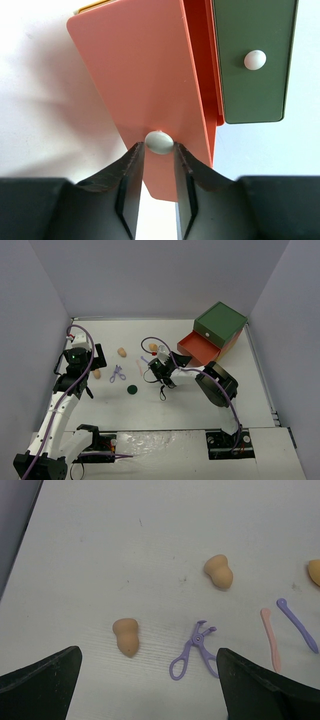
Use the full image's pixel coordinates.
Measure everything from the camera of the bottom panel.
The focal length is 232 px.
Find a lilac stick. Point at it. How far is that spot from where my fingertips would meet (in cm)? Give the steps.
Where the fingertips would meet: at (148, 652), depth: about 14.9 cm
Lilac stick: at (297, 623), depth: about 37.8 cm
Forward = object depth - fingertip depth = 37.8 - 14.9 = 22.9 cm
Right of the fingertips: about 23.7 cm
Down from the fingertips: about -2.1 cm
Total distance = sqrt(forward^2 + right^2 + down^2) = sqrt(22.9^2 + 23.7^2 + (-2.1)^2) = 33.0 cm
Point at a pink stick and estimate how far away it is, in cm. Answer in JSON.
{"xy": [271, 638], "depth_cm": 37.0}
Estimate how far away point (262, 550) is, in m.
0.41
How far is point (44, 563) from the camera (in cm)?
38.9
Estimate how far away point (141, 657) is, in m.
0.36
